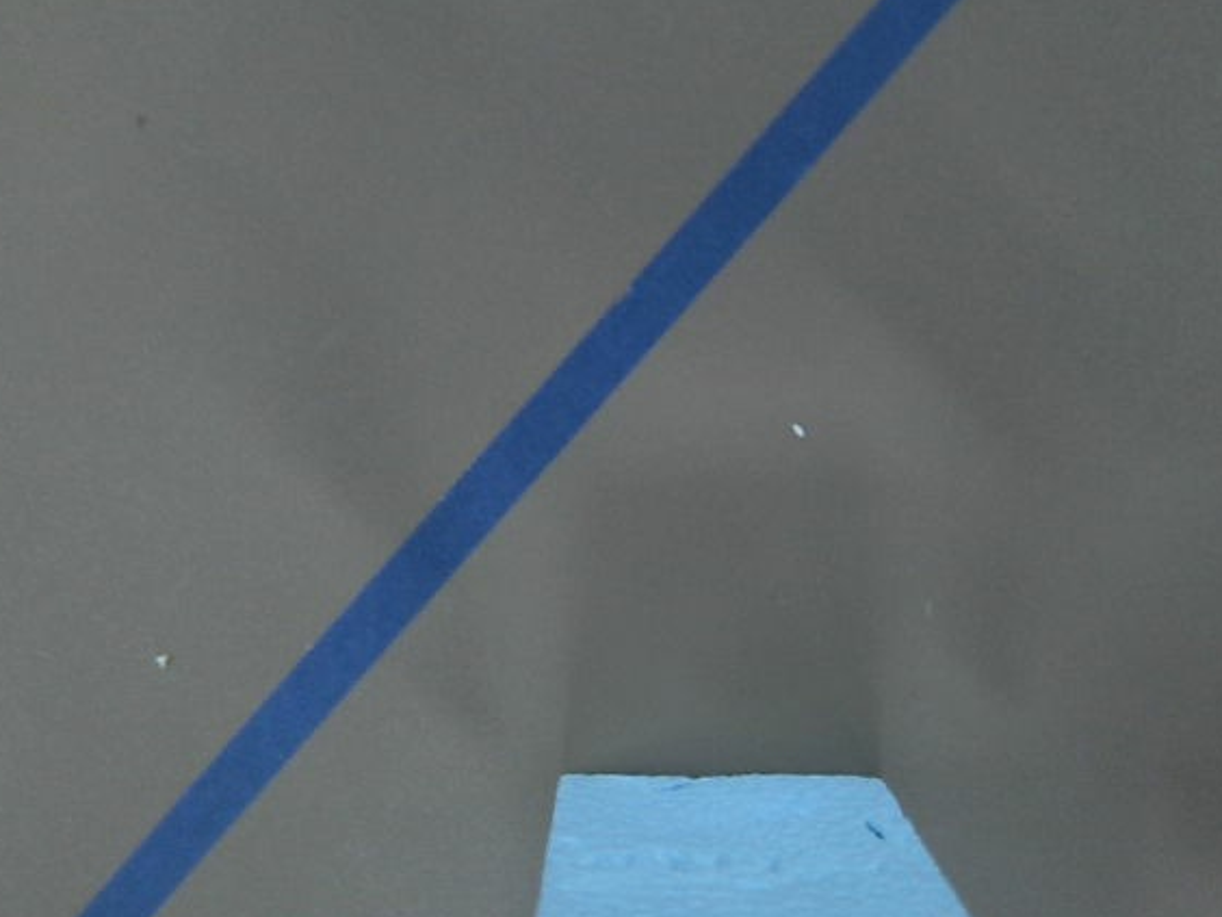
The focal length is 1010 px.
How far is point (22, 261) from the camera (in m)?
0.16
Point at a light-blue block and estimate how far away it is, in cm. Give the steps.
Pixel: (750, 885)
Edges: (542, 885), (947, 885)
Span in the image = 947 - 542 = 405 px
True span: about 5.6 cm
Distance from the camera = focal length * true span / span in the image = 1010 * 5.6 / 405 = 14.0 cm
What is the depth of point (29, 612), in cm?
16.9
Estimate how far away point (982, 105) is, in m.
0.17
